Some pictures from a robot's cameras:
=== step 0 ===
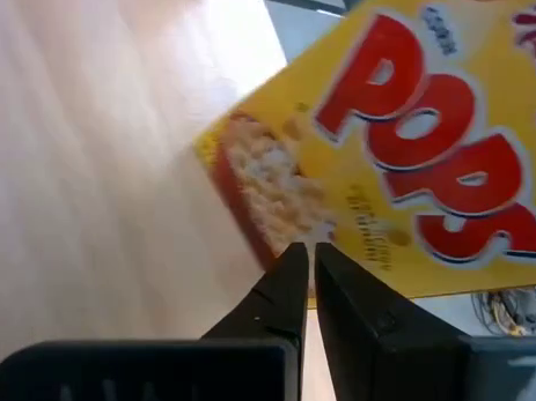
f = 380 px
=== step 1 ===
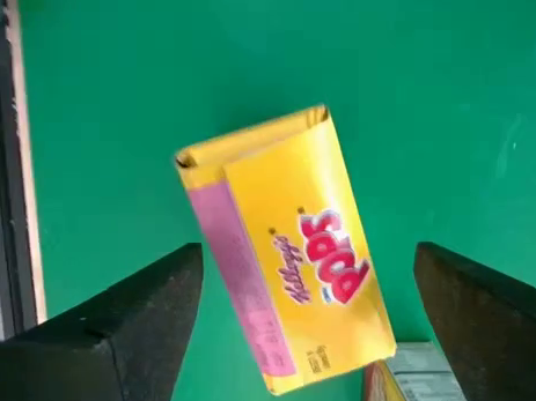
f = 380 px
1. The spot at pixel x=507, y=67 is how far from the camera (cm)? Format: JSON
{"answer_cm": 20.9}
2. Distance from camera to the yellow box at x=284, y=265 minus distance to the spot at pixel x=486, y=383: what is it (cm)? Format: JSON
{"answer_cm": 3.2}
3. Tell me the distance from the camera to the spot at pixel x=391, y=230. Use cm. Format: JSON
{"answer_cm": 22.6}
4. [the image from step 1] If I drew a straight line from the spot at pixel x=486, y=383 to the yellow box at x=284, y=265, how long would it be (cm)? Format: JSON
{"answer_cm": 5.5}
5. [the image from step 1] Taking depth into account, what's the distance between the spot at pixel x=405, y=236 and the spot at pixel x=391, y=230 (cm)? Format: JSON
{"answer_cm": 1.0}
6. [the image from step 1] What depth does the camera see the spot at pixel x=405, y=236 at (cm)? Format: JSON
{"answer_cm": 22.7}
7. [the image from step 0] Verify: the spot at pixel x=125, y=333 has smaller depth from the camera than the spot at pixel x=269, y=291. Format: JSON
{"answer": false}
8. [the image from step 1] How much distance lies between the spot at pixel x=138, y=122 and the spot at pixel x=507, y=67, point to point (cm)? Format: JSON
{"answer_cm": 21.3}
